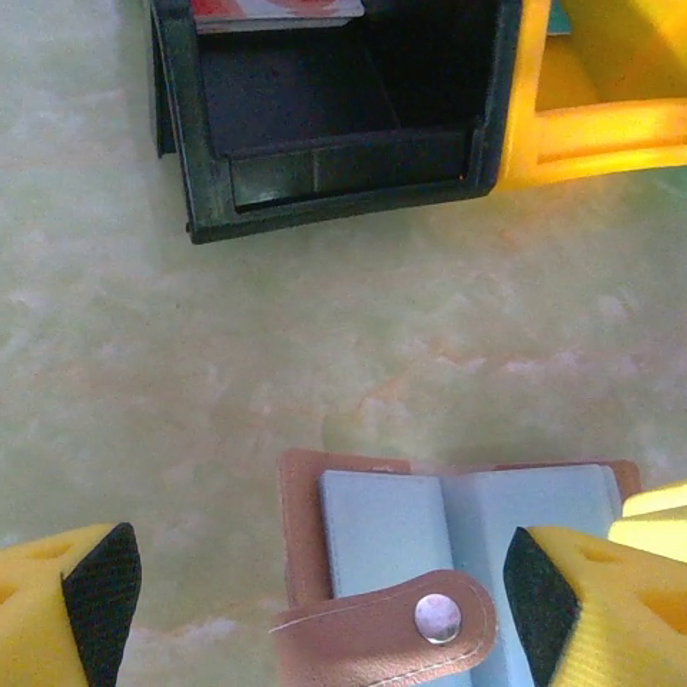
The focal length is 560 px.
> What left/right and up/down correction puts the orange bin at (604,129) dead ahead of the jaws? (in m) Return JSON. Count right and up as positive.
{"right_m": 0.113, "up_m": 0.037}
> How far should the hand move laterally to line up with the holder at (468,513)? (in m) Return JSON. Count right as positive.
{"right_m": 0.049}
> To center the silver snap on the gripper's axis, what sideways and vertical motion is required? (in m) Return JSON. Count right and up as positive.
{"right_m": 0.027, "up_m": -0.045}
> my fingertips and the black bin at (347,159), less than 0.22m apart? Return JSON.
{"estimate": true}
> Distance the end effector must still advance to draw even with the orange bin at (604,129)? (in m) Return JSON.
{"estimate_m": 0.175}
> Along the approach vector, what's the offset from the TCP to the holder? (in m) Return JSON.
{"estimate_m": 0.071}
> Please estimate how far the silver snap lies ahead of the gripper tips along its pointing axis. (in m) Return JSON.
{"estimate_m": 0.013}
